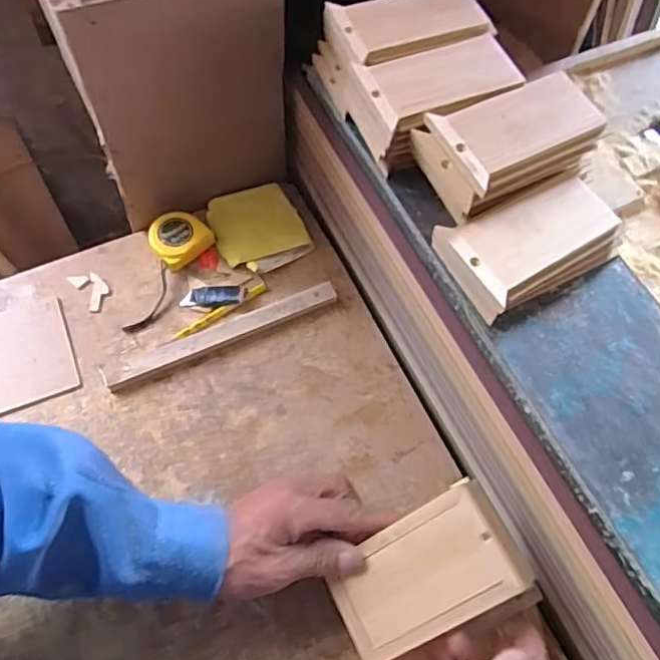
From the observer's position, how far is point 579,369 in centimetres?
40.4

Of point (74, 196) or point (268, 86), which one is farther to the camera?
point (74, 196)

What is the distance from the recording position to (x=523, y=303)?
16.75 inches

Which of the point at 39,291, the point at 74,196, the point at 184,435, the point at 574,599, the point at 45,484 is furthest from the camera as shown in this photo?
the point at 74,196

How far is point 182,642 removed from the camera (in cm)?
46.1

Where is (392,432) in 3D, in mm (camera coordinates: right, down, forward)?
(57, 94, 547)

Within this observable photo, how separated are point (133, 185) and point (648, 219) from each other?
1.753 feet

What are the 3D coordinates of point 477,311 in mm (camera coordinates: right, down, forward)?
(104, -13, 420)

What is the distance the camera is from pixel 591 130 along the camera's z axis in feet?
1.41

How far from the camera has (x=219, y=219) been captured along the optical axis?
0.65 metres

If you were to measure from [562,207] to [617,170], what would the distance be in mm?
278

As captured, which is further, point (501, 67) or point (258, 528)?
point (501, 67)

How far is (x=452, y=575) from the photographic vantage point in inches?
16.09

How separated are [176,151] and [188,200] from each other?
61 millimetres

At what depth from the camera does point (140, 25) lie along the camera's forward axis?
0.47m

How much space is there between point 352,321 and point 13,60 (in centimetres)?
92.6

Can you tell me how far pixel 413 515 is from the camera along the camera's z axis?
428 millimetres

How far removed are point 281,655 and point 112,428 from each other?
0.785ft

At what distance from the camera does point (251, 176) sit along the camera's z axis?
0.64m

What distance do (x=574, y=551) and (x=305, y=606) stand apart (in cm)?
21.3

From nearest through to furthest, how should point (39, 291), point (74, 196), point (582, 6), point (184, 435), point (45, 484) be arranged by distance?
point (45, 484)
point (184, 435)
point (39, 291)
point (582, 6)
point (74, 196)

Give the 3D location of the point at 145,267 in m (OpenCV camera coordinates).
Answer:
(-0.191, -0.065, 0.619)
